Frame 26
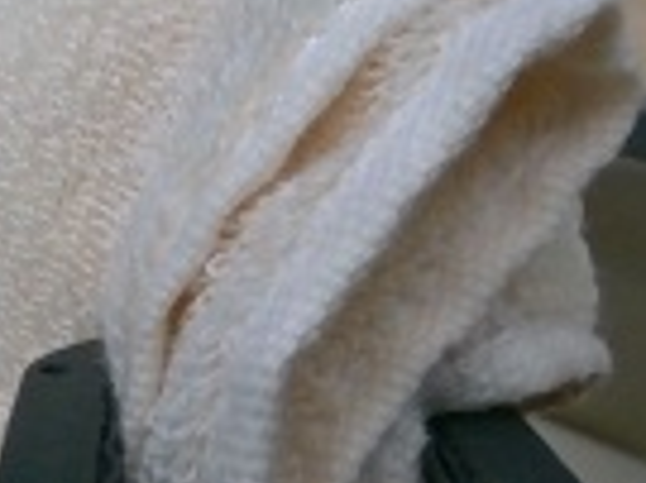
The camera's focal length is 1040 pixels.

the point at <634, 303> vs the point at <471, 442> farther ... the point at <634, 303>
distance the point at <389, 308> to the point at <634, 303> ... 13 centimetres
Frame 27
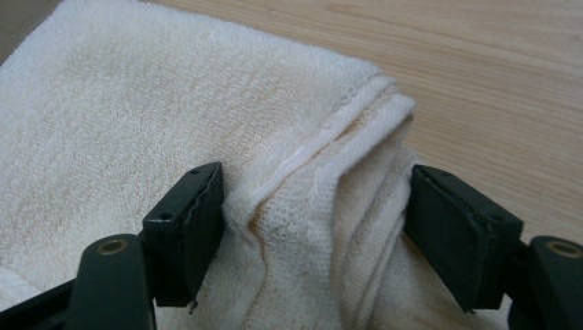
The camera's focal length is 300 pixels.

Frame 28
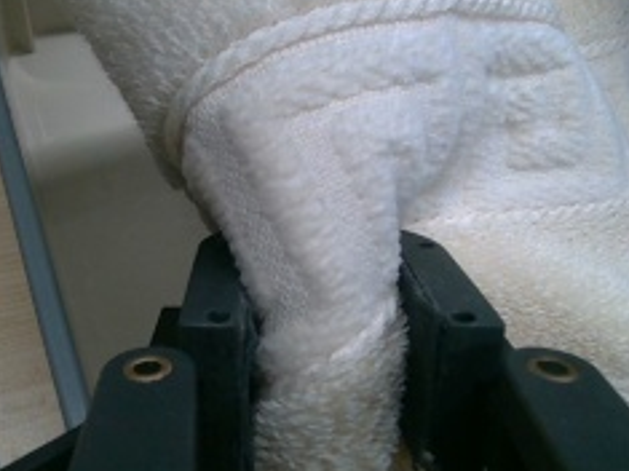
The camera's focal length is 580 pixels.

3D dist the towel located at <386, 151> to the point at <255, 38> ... 3 centimetres
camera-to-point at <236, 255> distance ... 9 centimetres
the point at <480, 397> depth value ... 8 centimetres
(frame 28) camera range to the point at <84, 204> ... 21 centimetres
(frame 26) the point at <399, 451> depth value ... 9 centimetres
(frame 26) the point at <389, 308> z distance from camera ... 8 centimetres
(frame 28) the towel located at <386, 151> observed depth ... 10 centimetres
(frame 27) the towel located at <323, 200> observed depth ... 7 centimetres
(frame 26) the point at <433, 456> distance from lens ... 9 centimetres
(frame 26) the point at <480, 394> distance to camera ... 9 centimetres
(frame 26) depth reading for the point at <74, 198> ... 10 centimetres
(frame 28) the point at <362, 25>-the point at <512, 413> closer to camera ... the point at <512, 413>
